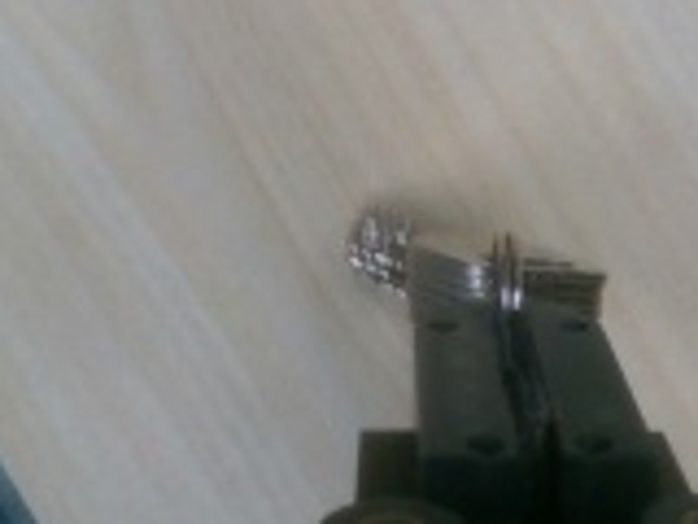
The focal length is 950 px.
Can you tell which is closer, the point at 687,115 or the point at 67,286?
the point at 687,115

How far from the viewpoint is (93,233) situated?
6.80 inches

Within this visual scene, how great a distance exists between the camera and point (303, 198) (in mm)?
165

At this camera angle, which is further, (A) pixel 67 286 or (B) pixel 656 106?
(A) pixel 67 286

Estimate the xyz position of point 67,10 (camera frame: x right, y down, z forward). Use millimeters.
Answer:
(-49, -43, 171)

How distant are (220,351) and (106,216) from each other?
31mm

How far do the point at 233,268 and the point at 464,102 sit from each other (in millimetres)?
49

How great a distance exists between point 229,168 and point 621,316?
0.236 ft

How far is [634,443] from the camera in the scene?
3.05 inches

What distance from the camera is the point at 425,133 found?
161 mm

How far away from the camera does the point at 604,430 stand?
0.260 ft

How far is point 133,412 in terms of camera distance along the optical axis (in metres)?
0.17

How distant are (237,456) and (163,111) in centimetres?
6.2

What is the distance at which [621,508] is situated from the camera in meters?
0.08

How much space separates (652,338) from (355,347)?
0.166 feet

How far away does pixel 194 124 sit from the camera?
0.17 m

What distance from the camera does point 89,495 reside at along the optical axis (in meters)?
0.18

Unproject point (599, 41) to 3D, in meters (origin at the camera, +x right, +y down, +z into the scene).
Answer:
(0.041, -0.036, 0.154)

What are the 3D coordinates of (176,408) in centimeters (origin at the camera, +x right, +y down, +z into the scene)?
(-3.1, 2.6, 17.2)
